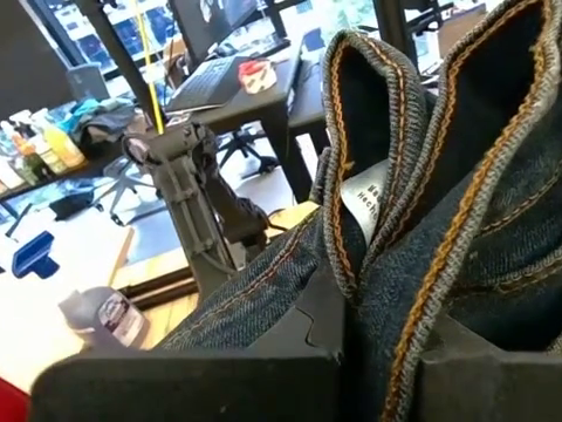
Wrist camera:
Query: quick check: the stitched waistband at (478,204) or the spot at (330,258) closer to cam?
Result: Looks like the stitched waistband at (478,204).
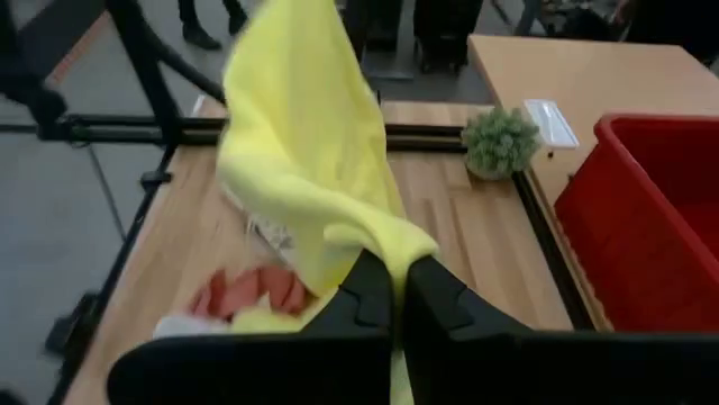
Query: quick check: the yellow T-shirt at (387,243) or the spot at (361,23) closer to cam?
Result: Looks like the yellow T-shirt at (387,243).
